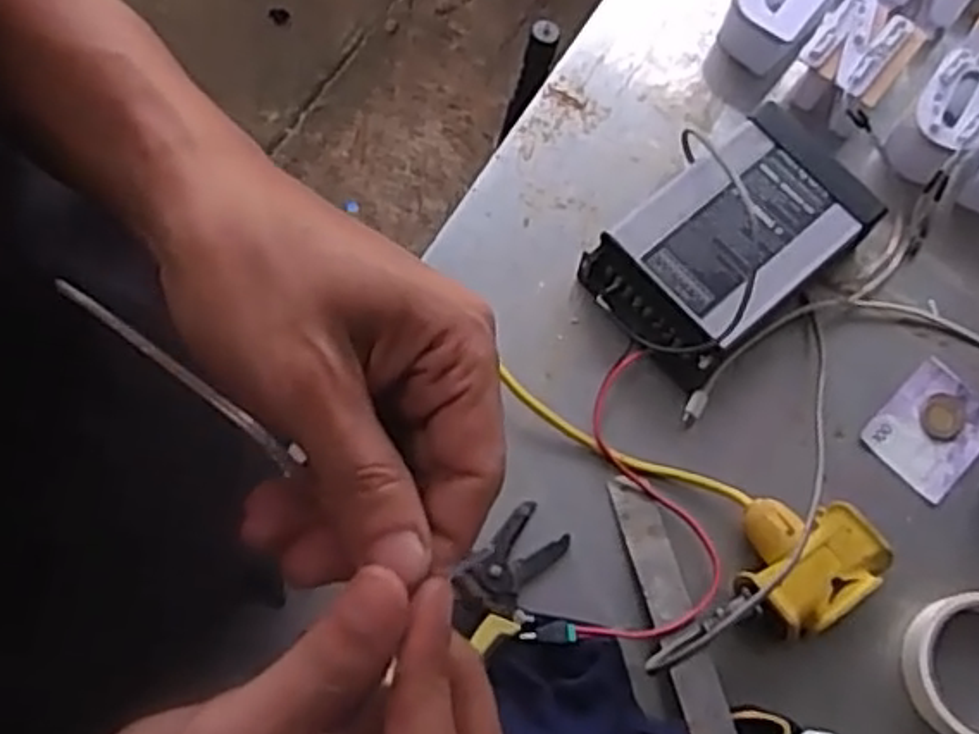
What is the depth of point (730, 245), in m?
0.64
